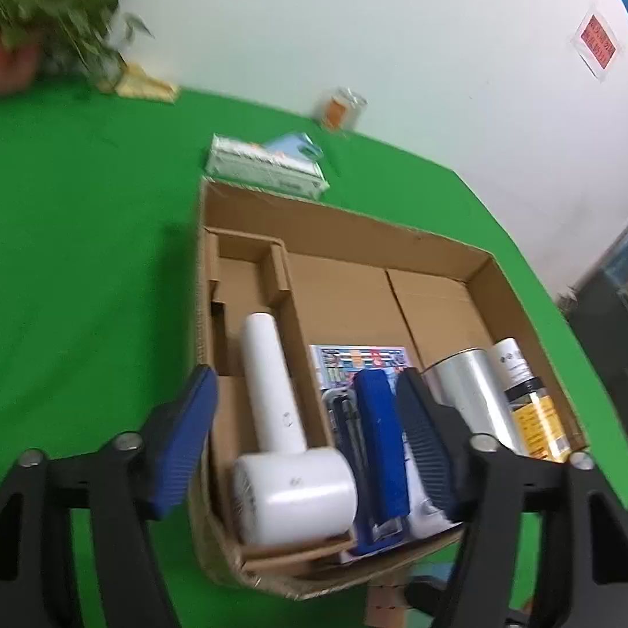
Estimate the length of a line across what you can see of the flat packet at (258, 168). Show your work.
Real size ≈ 20.0 cm
Endpoints: (207, 156), (329, 186)
Apparent size = sqrt((329 - 207)^2 + (186 - 156)^2) = 126 px
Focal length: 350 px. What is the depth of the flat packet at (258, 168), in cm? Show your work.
Depth = focal length * real size / apparent size = 350 * 20.0 / 126 = 55.6 cm
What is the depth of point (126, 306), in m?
0.309
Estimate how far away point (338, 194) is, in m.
0.626
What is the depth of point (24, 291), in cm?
26.4
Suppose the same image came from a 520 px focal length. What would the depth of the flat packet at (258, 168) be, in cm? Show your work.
Depth = focal length * real size / apparent size = 520 * 20.0 / 126 = 82.5 cm
